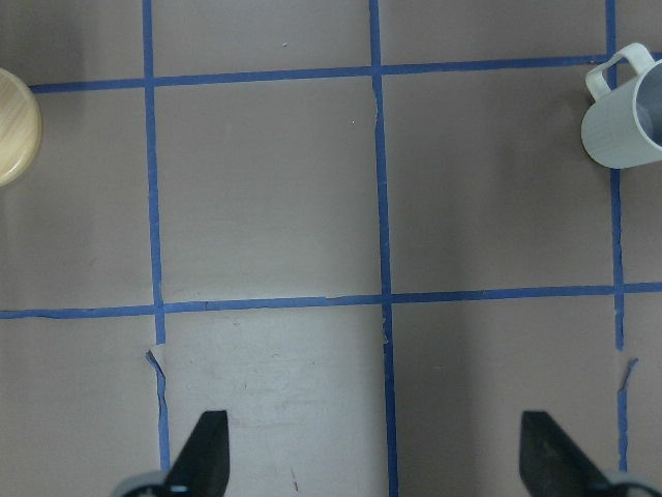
depth to the surface at 570,127 = 0.493 m
3D dist the surface at 347,427 to the surface at 40,134 = 0.442 m
the surface at 347,427 distance to camera = 0.500 m
the surface at 639,57 depth estimate = 0.410 m
the surface at 65,41 vs the surface at 192,435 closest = The surface at 192,435
the surface at 471,478 distance from viewpoint = 0.498 m
the surface at 471,478 distance from the surface at 65,41 = 0.623 m
